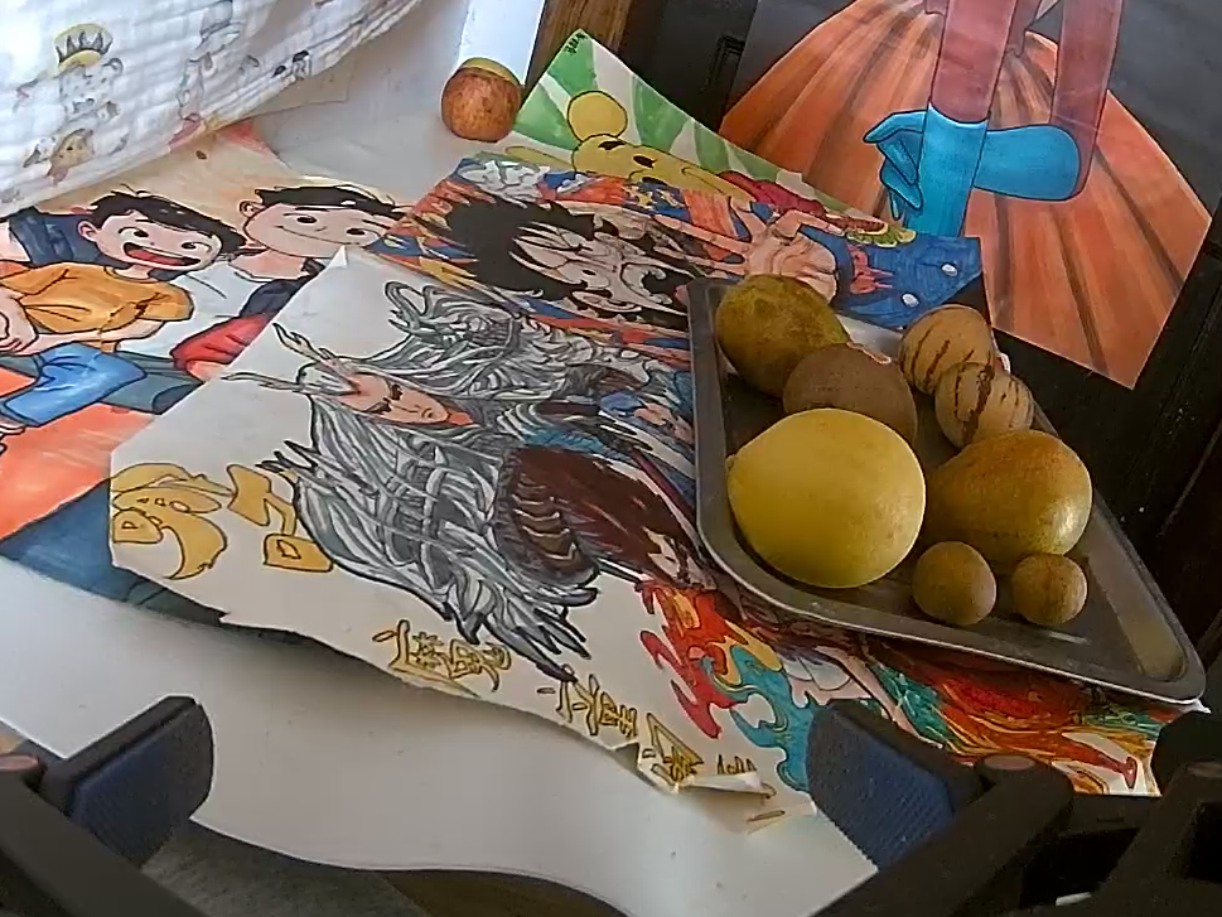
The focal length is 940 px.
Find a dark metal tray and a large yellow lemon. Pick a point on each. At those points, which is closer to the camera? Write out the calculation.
Dark metal tray: at (1129, 642), depth ≈ 29.9 cm
Large yellow lemon: at (827, 488), depth ≈ 26.7 cm
Compare the depths: 26.7 < 29.9
Answer: large yellow lemon
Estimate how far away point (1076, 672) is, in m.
0.252
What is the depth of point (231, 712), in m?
0.192
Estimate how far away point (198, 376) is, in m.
0.309
